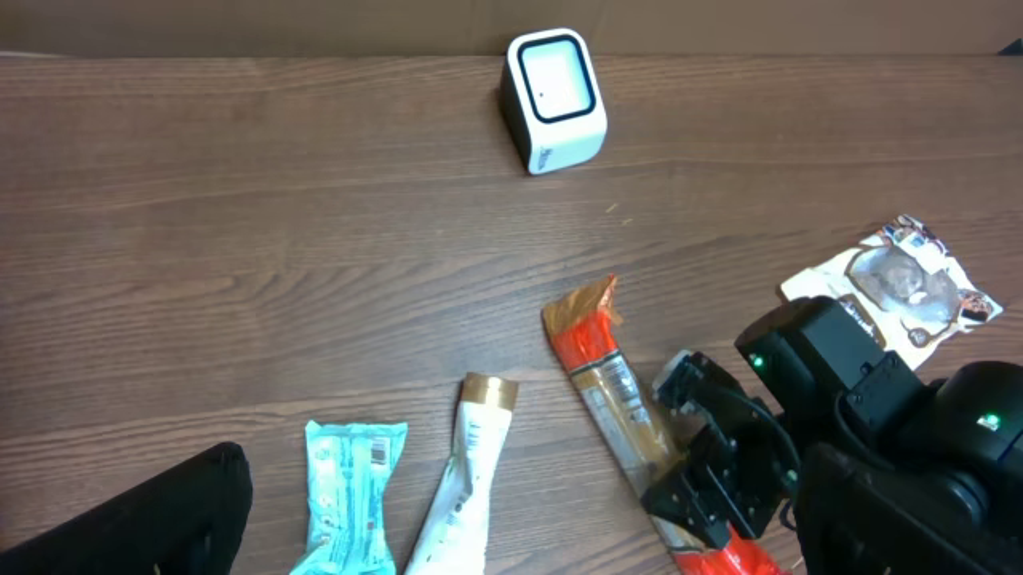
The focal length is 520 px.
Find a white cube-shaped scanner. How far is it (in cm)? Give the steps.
Position in the image: (552, 104)
Endpoints: (531, 35), (569, 165)
Apparent size = √((569 - 531)² + (165 - 35)²) = 135 px
Actual size ≈ 13.7 cm
Depth = focal length × actual size / apparent size = 520 × 13.7 / 135 = 52.8 cm
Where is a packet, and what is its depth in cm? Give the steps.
Position in the image: (897, 280)
Endpoints: (857, 246), (928, 356)
Apparent size = √((928 - 857)² + (356 - 246)²) = 131 px
Actual size ≈ 14.4 cm
Depth = focal length × actual size / apparent size = 520 × 14.4 / 131 = 57.2 cm
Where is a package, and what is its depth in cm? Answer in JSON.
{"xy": [354, 452], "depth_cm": 43.9}
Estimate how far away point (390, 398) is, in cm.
48.2
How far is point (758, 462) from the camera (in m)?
0.371
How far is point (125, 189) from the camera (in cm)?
49.9
